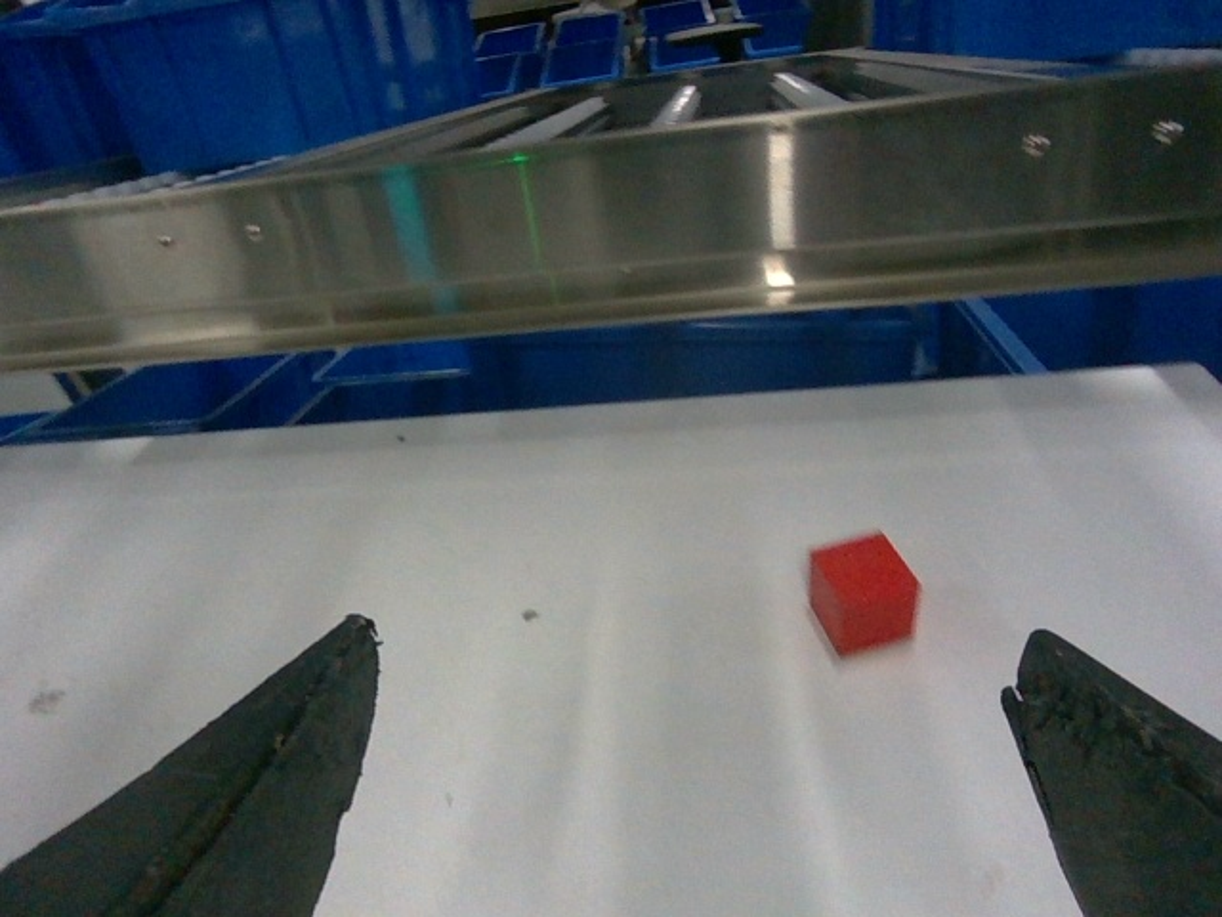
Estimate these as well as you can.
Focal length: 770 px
In this image, is the block narrower than 10 cm? Write 1 for yes and 0 for no.
1
